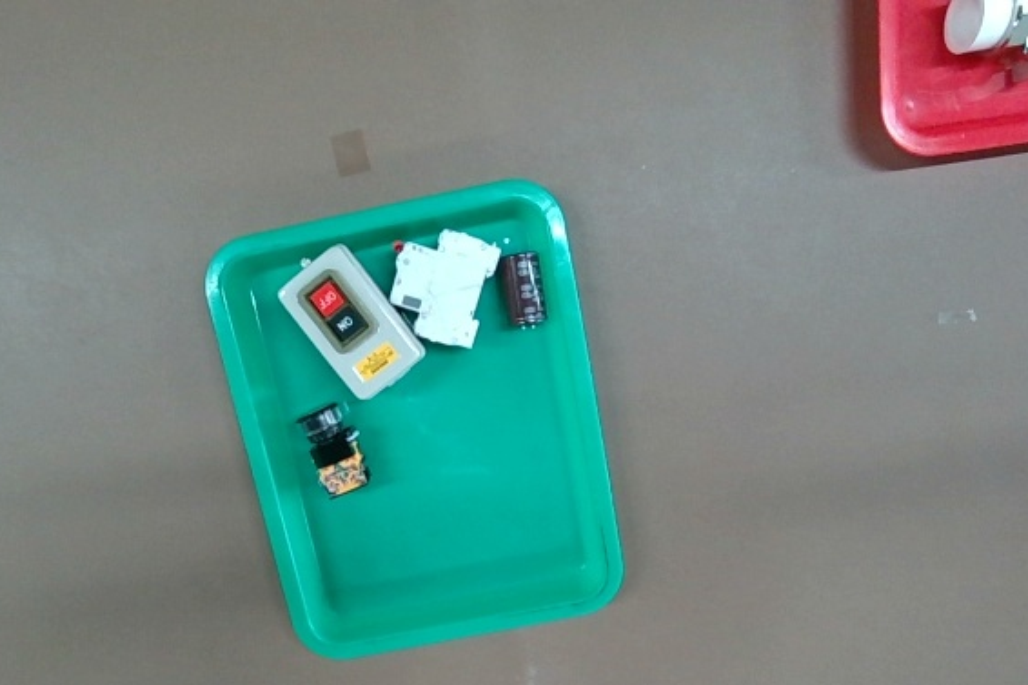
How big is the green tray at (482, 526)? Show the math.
Physical size ≈ 33.2 cm
Edge pixels: (375, 210), (464, 634)
Size in the image = sqrt((464 - 375)^2 + (634 - 210)^2) = 433 px
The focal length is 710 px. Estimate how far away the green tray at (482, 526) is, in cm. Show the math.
Distance = focal length * physical size / size in the image = 710 * 33.2 / 433 = 54.4 cm
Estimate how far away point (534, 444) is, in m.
0.553
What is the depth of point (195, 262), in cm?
52.9
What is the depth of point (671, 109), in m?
0.506
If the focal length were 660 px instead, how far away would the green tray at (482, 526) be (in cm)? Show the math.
Distance = focal length * physical size / size in the image = 660 * 33.2 / 433 = 50.6 cm
